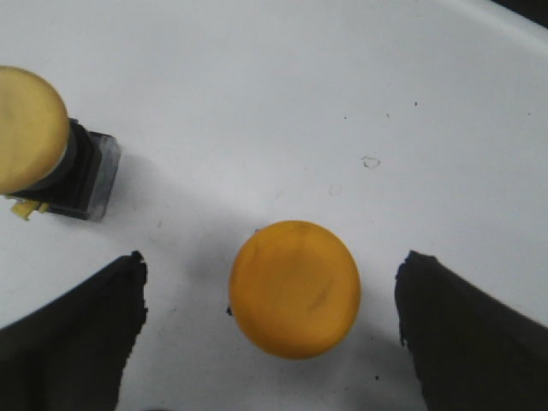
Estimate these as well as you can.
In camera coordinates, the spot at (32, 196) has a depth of one hundred fifty-two millimetres.
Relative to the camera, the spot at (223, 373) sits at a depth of one hundred eighty-two millimetres.
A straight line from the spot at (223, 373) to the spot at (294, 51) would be one hundred fifty-eight millimetres long.
